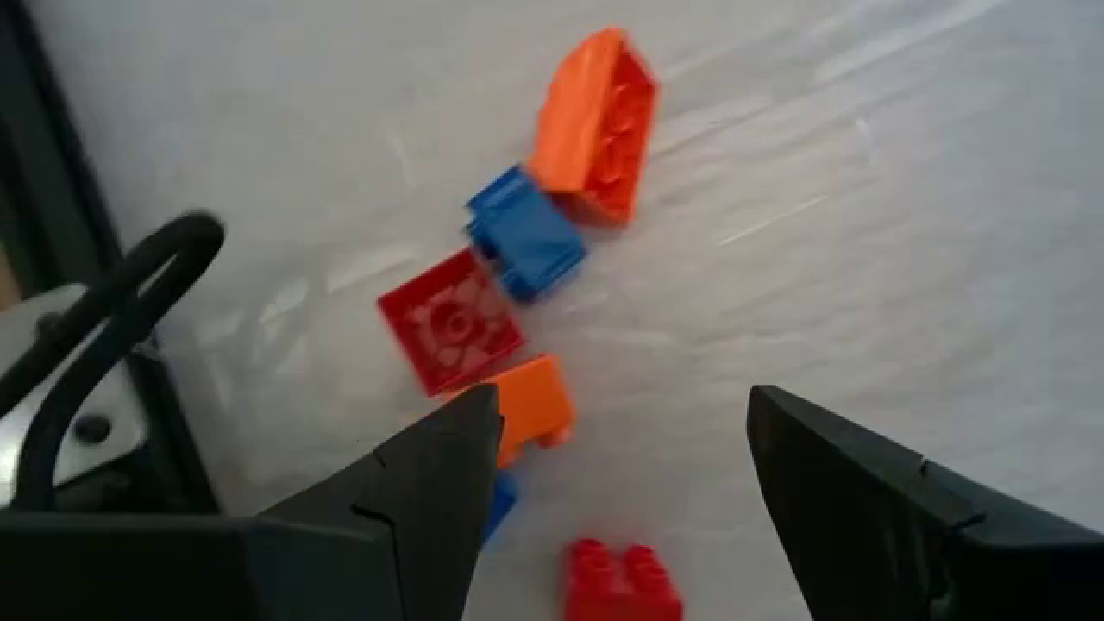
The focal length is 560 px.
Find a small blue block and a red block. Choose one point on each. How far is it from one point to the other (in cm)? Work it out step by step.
Small blue block: at (508, 497), depth ~ 15.9 cm
Red block: at (445, 311), depth ~ 15.8 cm
Gap across the image ~ 5.6 cm
Depth gap = 15.9 - 15.8 = 0.1 cm
Straight-line distance = sqrt(gap across the image**2 + depth gap**2) = sqrt(5.6**2 + 0.1**2) = 5.6 cm
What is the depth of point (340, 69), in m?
0.179
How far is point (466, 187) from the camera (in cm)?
18.0
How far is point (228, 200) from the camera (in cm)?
17.7
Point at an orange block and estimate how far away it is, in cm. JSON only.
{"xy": [604, 88], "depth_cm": 14.9}
